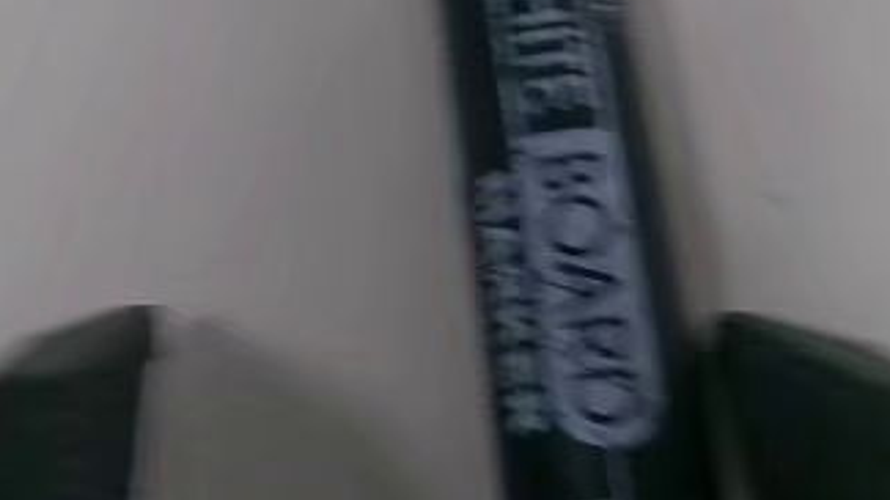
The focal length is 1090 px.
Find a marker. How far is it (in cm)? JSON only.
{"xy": [567, 196], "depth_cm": 9.1}
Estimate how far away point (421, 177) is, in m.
0.105
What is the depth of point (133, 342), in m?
0.096
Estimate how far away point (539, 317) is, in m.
0.090
